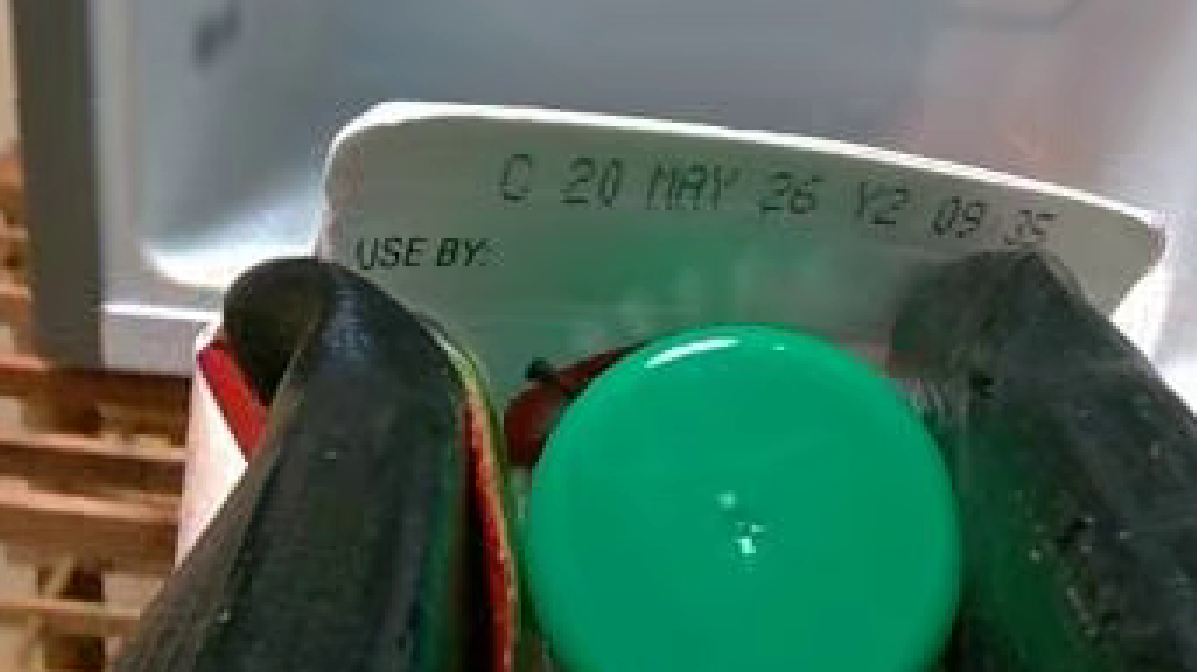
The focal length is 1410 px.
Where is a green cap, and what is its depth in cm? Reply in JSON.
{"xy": [740, 561], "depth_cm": 8.2}
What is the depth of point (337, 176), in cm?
9.4
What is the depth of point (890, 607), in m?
0.08
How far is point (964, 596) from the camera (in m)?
0.09
